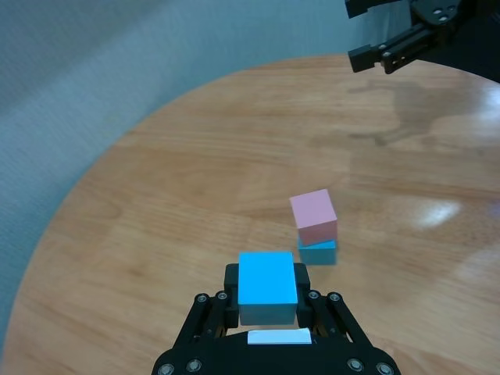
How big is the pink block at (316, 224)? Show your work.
Actual span: about 4.0 cm
Opposite edges: (309, 193), (321, 242)
Span in pixels = sqrt((321 - 309)^2 + (242 - 193)^2) = 50 px
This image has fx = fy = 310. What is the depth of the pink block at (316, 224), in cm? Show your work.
Depth = focal length * actual span / span in pixels = 310 * 4.0 / 50 = 24.8 cm
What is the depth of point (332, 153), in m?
0.344
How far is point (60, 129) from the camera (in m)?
0.407
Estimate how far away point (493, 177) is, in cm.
27.7
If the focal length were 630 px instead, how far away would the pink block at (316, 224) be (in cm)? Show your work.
Depth = focal length * actual span / span in pixels = 630 * 4.0 / 50 = 50.4 cm
